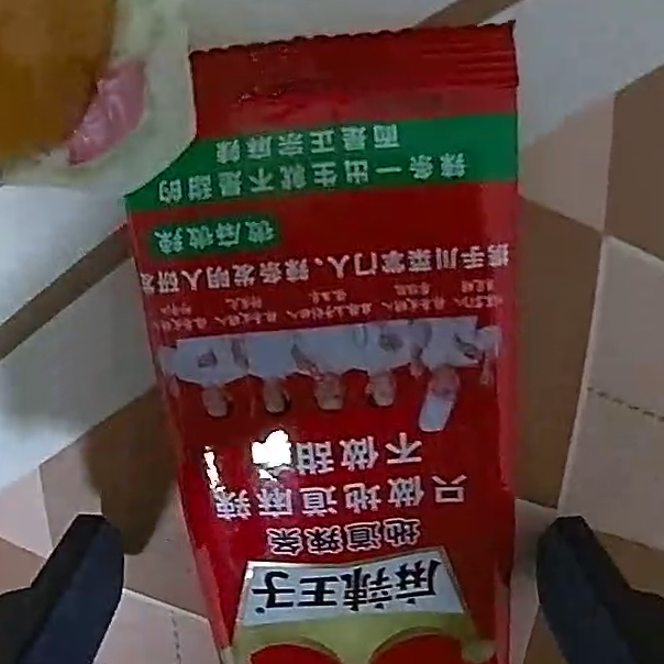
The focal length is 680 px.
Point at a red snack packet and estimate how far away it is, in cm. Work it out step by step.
Location: (329, 243)
Edges: (163, 384), (513, 384)
Apparent size = 513 - 163 = 350 px
Real size ≈ 5.5 cm
Distance = focal length * real size / apparent size = 680 * 5.5 / 350 = 10.7 cm
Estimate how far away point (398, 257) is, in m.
0.098
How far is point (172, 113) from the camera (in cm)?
9.3
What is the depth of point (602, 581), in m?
0.090
